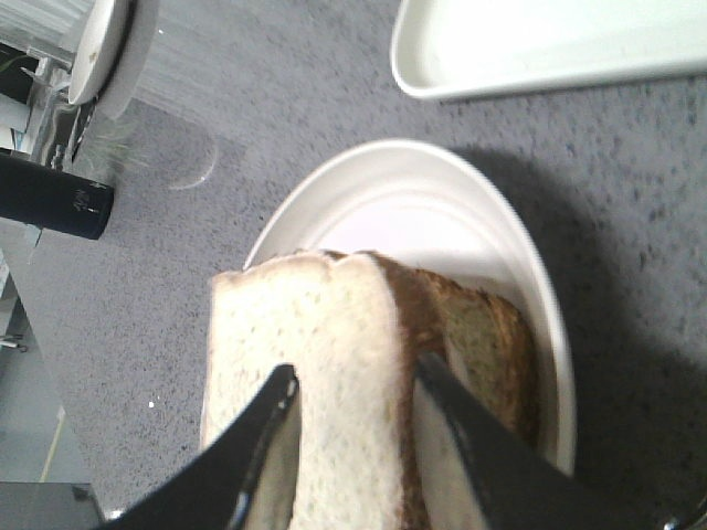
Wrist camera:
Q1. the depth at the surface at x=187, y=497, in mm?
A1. about 68 millimetres

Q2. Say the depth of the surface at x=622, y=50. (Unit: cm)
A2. about 17.1 centimetres

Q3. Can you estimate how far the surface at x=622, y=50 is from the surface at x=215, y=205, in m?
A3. about 0.303 metres

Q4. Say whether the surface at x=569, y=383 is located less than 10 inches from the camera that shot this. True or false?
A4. true

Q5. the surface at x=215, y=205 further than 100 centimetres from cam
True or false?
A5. false

